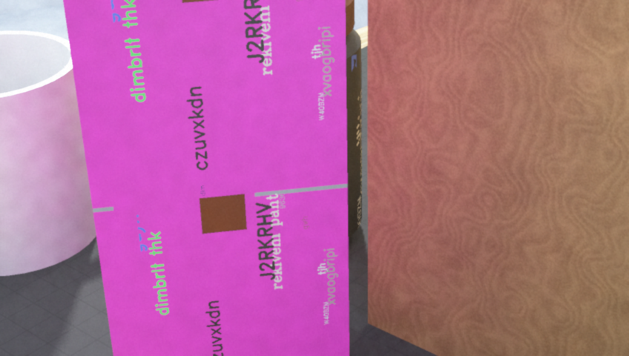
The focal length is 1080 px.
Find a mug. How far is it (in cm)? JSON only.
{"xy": [40, 156], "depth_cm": 40.7}
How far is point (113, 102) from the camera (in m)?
0.259
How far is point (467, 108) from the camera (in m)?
0.322
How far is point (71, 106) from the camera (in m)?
0.414
